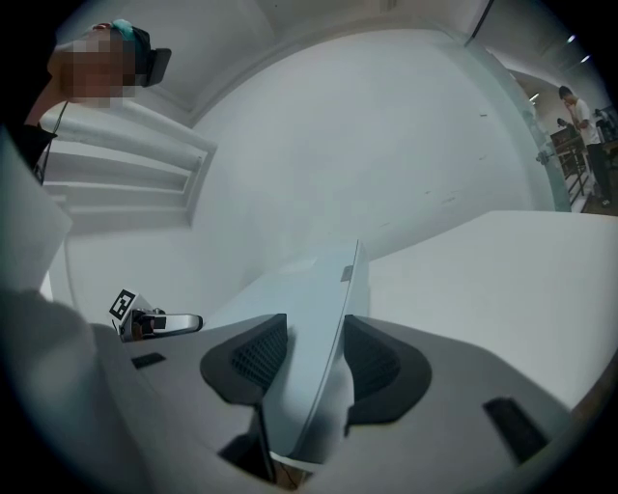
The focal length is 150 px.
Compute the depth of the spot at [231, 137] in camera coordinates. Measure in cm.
76.7
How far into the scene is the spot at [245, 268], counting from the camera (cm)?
90.0
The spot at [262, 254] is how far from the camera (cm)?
85.1
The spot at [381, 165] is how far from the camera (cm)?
61.4
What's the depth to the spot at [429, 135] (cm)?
51.3
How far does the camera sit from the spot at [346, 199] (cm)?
68.7
